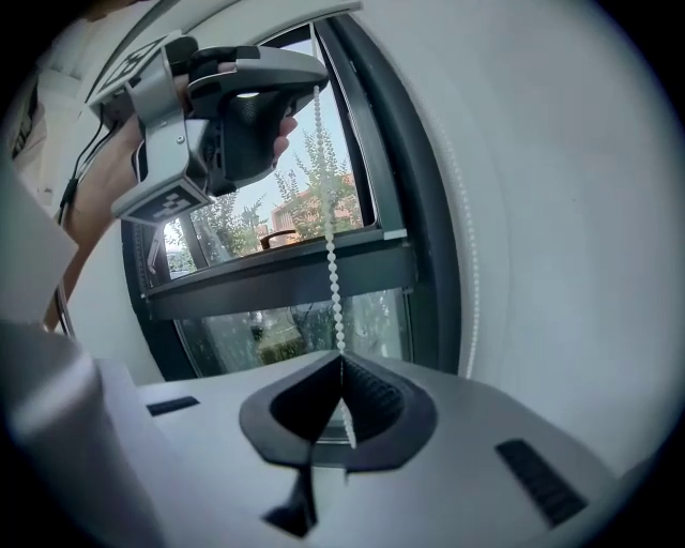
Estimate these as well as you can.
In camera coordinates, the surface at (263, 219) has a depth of 47.1 cm.
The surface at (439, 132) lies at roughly 13.7 cm from the camera.
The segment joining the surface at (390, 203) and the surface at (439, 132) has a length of 11.1 cm.
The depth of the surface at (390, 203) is 21.0 cm.
